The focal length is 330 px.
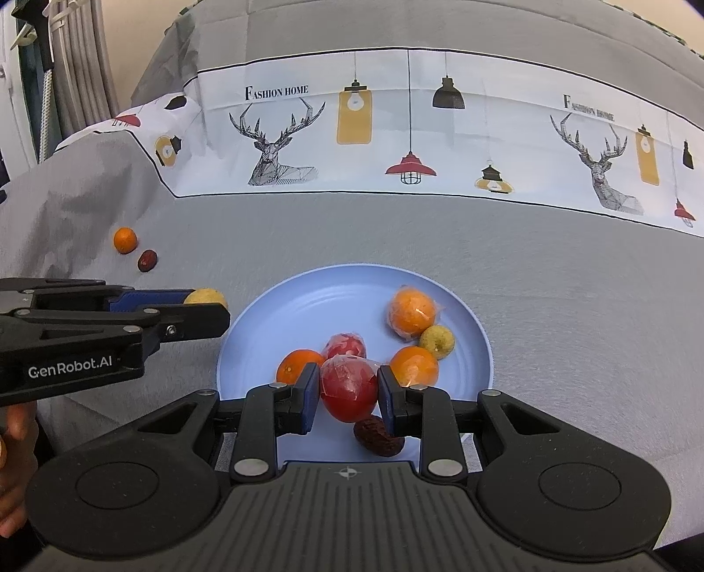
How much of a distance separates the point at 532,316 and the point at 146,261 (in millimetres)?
442

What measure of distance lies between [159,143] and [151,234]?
0.187 meters

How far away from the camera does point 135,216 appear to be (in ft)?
1.483

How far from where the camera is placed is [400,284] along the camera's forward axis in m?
0.297

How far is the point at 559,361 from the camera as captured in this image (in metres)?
0.236

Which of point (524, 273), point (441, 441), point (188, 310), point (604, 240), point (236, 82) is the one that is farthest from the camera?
point (236, 82)

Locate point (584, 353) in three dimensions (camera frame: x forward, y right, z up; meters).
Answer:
(0.238, 0.210, -0.052)

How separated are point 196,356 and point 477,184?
1.519 feet

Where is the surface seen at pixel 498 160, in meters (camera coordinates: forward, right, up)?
(0.494, 0.256, 0.232)

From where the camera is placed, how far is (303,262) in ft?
1.188

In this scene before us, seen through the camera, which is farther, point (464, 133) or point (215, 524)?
point (464, 133)

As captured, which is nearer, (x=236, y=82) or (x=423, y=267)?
(x=423, y=267)

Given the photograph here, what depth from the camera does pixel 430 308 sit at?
0.250 meters

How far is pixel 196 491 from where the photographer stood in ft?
0.154

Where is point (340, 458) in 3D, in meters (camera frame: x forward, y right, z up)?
(0.194, -0.006, -0.105)

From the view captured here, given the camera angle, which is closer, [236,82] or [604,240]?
[604,240]

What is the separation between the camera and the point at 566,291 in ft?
0.981

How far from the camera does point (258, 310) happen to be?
0.904 feet

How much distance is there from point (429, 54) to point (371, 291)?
48.0 centimetres

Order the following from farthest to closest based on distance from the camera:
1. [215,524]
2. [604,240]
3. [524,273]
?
[604,240]
[524,273]
[215,524]

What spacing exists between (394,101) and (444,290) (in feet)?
1.355

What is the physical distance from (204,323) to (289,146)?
0.491 meters

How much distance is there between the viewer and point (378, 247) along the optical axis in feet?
1.225
